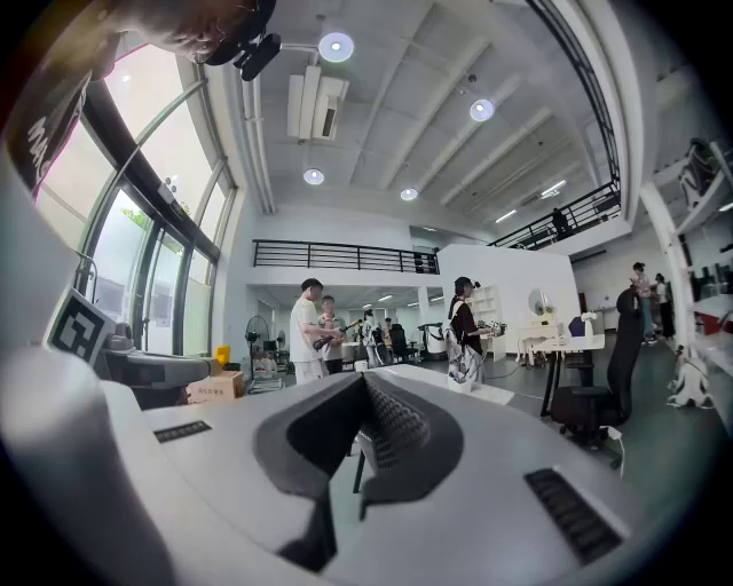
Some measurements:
Question: How much distance lies between the surface at (245, 325) and the surface at (328, 132), point to point? Round it.
Answer: About 478 cm.

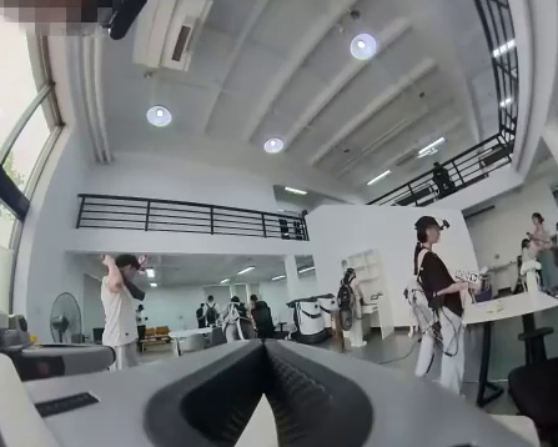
Question: How much distance lies between the surface at (156, 170) and the surface at (172, 129), point to point? Round it.
Answer: About 150 cm.

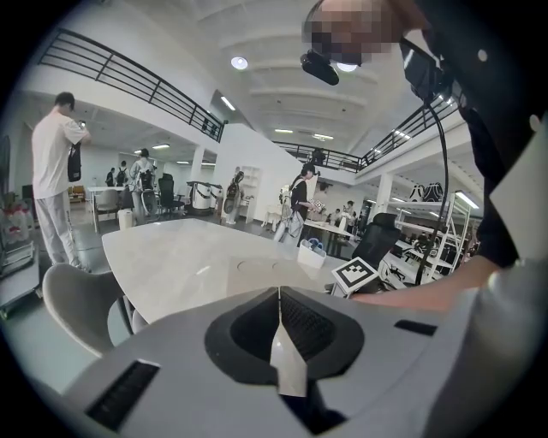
Question: How much distance lies between the surface at (381, 178) and the surface at (213, 245), point to point? Round it.
Answer: About 411 cm.

